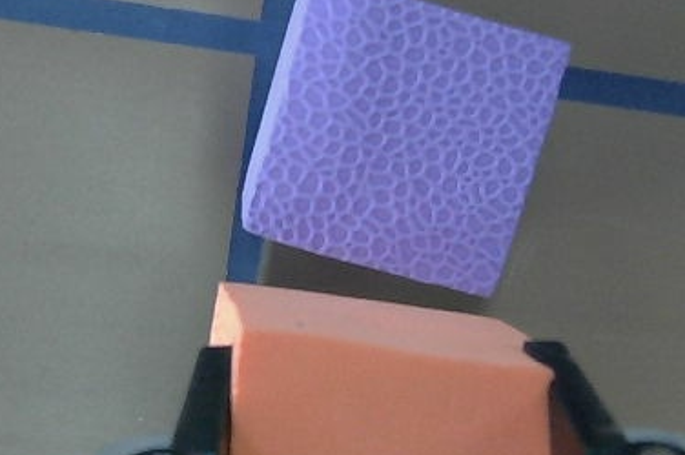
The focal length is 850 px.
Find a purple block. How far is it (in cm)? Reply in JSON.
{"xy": [407, 115], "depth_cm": 18.4}
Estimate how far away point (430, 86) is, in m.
0.184
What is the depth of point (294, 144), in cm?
18.4
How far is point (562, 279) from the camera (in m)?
0.257
